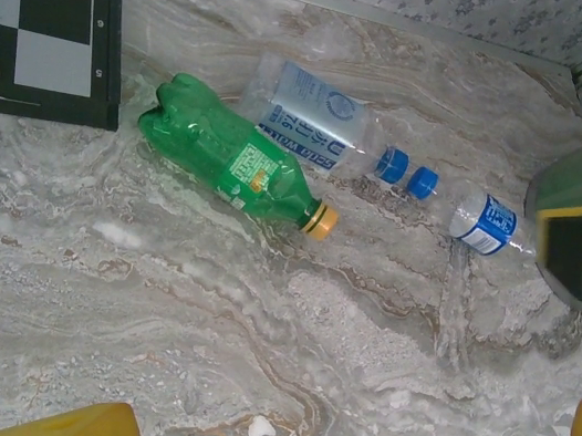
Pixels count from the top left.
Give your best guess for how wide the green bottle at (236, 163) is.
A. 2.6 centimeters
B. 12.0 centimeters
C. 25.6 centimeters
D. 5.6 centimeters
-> D
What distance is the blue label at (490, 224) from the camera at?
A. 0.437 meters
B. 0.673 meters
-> A
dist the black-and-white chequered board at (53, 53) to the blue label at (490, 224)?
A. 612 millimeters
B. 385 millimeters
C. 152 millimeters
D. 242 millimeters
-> B
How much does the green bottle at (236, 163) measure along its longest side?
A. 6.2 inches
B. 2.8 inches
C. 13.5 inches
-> A
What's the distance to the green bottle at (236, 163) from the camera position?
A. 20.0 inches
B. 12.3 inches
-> B
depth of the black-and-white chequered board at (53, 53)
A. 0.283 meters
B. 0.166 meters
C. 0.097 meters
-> A
